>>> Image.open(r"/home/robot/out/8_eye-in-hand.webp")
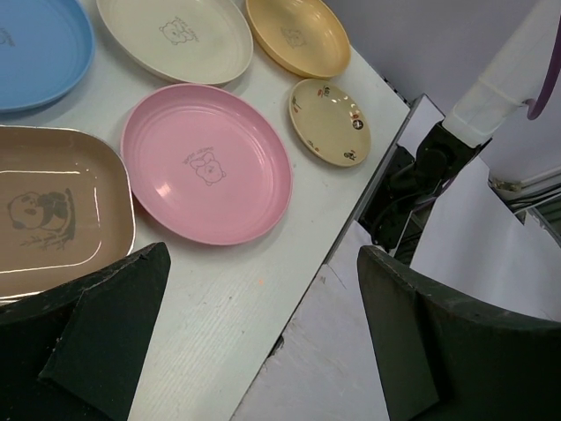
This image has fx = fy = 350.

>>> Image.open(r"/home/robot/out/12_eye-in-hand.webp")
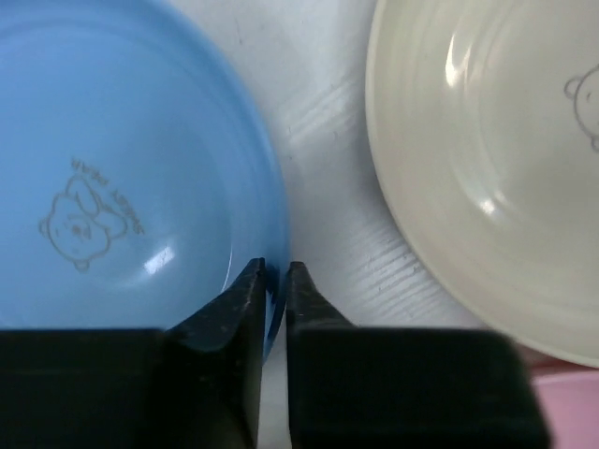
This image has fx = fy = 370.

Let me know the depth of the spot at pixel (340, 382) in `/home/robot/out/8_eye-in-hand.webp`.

around 15.5 inches

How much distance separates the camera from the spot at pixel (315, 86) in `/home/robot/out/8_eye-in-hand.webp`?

around 21.5 inches

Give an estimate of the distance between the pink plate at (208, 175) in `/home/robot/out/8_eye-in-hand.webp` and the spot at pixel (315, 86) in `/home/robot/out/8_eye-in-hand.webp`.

around 9.9 inches

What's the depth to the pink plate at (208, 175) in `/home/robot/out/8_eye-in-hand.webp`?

around 15.8 inches

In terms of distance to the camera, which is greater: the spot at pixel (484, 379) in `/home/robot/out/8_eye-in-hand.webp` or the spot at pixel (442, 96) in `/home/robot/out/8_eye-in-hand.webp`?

the spot at pixel (442, 96) in `/home/robot/out/8_eye-in-hand.webp`

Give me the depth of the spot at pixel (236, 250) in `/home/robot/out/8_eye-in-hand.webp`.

around 15.3 inches

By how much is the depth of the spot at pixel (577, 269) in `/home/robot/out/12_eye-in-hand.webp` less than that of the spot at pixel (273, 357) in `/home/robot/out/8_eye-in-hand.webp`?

8.5 inches

